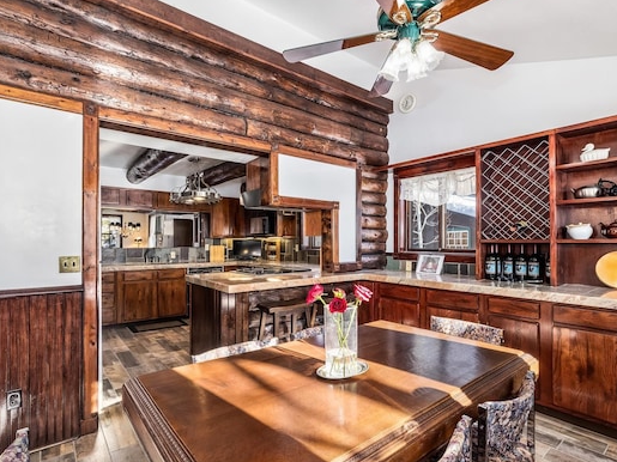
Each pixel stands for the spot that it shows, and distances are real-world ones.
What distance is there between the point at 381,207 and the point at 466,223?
1190 millimetres

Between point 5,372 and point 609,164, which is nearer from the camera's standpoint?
point 5,372

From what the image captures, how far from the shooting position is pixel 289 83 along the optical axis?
3856mm

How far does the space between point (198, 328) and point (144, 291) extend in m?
2.56

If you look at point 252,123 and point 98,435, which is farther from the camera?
point 252,123

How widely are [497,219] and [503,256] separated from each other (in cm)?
39

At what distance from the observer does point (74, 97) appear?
2.55m

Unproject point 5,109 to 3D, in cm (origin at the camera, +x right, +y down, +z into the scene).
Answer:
(-195, -78, 231)

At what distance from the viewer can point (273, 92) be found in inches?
147

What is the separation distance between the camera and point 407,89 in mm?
4676

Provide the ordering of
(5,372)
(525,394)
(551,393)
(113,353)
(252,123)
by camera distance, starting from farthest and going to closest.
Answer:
1. (113,353)
2. (252,123)
3. (551,393)
4. (5,372)
5. (525,394)

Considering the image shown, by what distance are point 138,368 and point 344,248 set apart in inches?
108

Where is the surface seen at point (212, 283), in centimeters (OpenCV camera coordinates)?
(-96, 53, 353)

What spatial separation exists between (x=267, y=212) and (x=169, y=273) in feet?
7.66

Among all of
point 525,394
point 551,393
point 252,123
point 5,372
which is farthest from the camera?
point 252,123

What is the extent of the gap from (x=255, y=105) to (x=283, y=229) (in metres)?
3.61

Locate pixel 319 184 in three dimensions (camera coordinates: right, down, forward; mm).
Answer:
(130, -548, 4230)

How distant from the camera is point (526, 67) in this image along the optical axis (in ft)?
11.7

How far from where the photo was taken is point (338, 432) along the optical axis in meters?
1.06

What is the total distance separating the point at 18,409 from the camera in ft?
7.49

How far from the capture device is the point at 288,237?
704 centimetres

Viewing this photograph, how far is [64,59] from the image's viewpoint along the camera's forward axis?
8.28 feet

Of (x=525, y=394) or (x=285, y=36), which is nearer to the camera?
(x=525, y=394)
